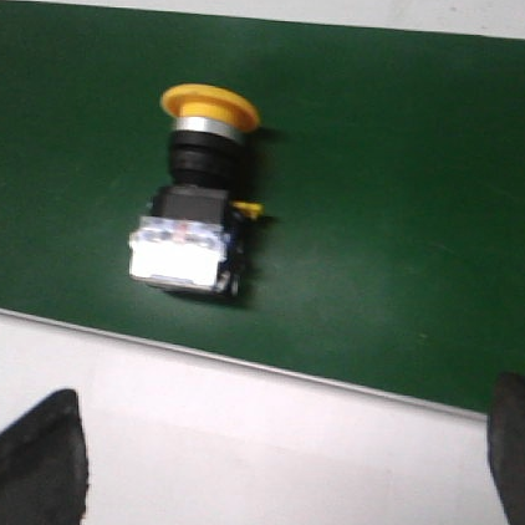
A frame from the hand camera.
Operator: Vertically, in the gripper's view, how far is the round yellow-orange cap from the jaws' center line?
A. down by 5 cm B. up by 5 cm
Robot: B
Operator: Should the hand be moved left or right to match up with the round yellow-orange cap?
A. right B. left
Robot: B
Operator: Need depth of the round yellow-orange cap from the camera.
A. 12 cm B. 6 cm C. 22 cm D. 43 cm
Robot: C
